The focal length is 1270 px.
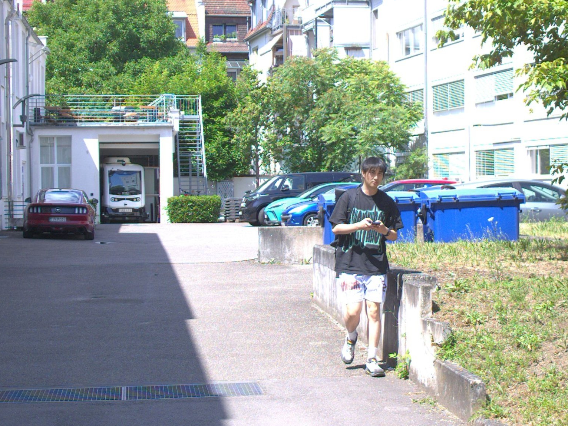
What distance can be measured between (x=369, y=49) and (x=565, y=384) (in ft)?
194

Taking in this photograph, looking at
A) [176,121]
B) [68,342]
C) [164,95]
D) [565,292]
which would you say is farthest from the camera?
[164,95]

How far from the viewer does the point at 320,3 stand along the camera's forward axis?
7564cm

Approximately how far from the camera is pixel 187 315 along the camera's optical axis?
48.8ft

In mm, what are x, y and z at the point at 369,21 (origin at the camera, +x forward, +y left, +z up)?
(66196, -4439, 9895)

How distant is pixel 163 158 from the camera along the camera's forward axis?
6221cm

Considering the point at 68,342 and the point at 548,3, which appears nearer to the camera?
the point at 548,3

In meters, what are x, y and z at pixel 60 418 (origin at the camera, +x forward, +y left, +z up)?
(8.85, 1.55, -1.42)

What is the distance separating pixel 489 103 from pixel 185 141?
44.8 ft

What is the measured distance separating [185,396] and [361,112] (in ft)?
156

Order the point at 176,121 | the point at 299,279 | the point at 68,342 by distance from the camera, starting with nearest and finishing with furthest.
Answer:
the point at 68,342 → the point at 299,279 → the point at 176,121

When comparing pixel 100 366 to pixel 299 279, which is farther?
pixel 299 279

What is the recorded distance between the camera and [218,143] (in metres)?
62.1

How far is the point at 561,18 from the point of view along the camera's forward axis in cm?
1075

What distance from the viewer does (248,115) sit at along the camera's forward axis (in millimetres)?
57453

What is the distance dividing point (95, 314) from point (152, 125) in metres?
36.1

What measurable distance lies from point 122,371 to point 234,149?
5137cm

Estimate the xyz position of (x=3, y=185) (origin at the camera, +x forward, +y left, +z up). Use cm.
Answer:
(3383, 748, 72)

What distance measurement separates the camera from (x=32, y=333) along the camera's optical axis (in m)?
13.4

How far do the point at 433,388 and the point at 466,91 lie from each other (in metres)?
47.1

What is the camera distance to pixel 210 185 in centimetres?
5998

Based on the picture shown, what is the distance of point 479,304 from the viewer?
32.0ft

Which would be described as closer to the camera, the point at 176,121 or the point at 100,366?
the point at 100,366
